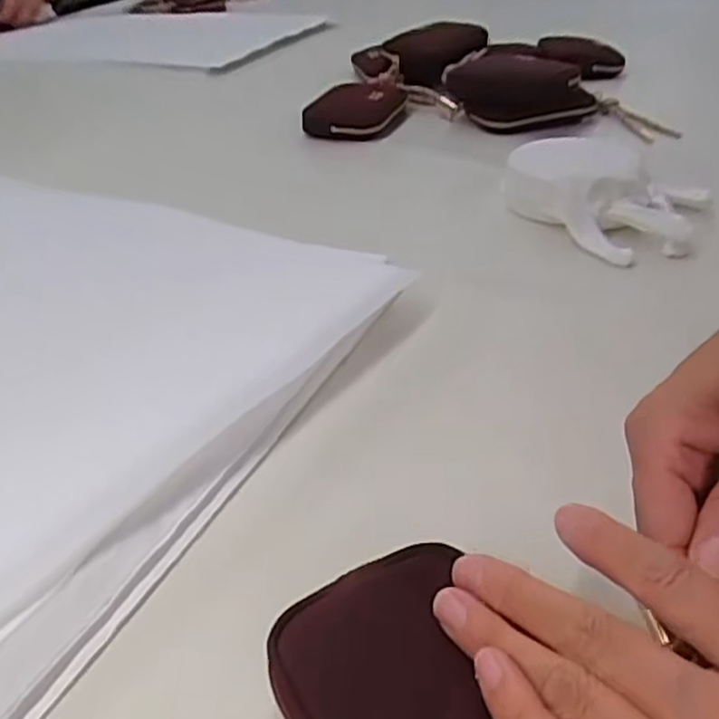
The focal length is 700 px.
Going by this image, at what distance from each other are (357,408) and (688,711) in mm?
211

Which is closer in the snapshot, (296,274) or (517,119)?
(296,274)

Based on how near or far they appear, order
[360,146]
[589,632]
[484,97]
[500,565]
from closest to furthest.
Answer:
[589,632] < [500,565] < [484,97] < [360,146]

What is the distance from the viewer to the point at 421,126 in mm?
741

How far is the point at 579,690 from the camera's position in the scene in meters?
0.187

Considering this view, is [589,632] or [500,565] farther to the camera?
[500,565]

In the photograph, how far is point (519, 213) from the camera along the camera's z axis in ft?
1.694

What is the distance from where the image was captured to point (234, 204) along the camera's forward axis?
3.544ft

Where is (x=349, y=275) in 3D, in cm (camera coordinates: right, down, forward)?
(-0.7, -5.7, 47.7)

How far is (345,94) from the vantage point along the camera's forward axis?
0.755m

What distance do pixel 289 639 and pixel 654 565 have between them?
4.31 inches

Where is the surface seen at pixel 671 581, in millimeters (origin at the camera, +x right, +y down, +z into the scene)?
(89, 63, 198)

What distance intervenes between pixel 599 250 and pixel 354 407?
22.5cm

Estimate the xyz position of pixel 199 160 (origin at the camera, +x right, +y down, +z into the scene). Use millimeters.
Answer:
(-233, -290, 1016)

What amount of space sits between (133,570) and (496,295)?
266 millimetres

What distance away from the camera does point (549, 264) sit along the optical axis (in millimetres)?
463

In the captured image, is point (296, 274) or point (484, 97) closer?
point (296, 274)

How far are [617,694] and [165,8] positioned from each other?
145.4 cm

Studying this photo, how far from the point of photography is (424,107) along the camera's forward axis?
787mm

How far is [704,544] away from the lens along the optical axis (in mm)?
228

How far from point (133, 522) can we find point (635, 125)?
2.044ft

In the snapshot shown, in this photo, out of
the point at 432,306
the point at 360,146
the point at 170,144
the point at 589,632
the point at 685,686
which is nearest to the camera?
the point at 685,686

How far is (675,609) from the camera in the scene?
0.195 metres
